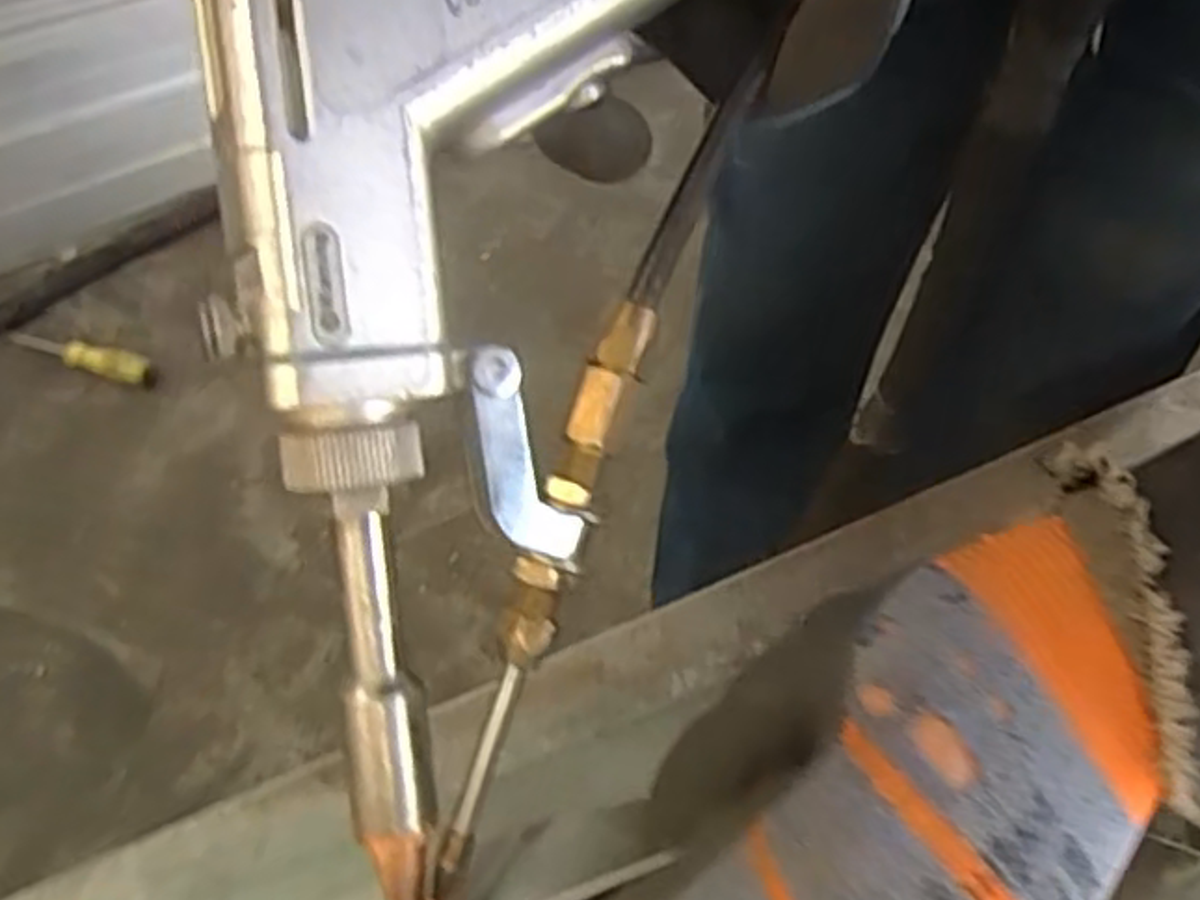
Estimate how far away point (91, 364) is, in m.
1.238
